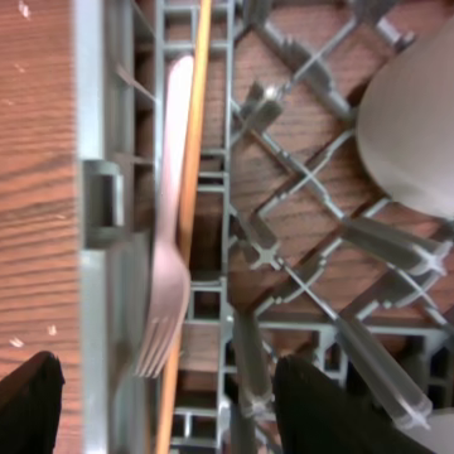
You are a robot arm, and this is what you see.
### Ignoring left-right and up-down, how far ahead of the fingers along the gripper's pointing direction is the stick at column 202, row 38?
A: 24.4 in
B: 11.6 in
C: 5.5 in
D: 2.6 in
C

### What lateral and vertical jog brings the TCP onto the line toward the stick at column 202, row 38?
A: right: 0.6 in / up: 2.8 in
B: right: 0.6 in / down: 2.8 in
A

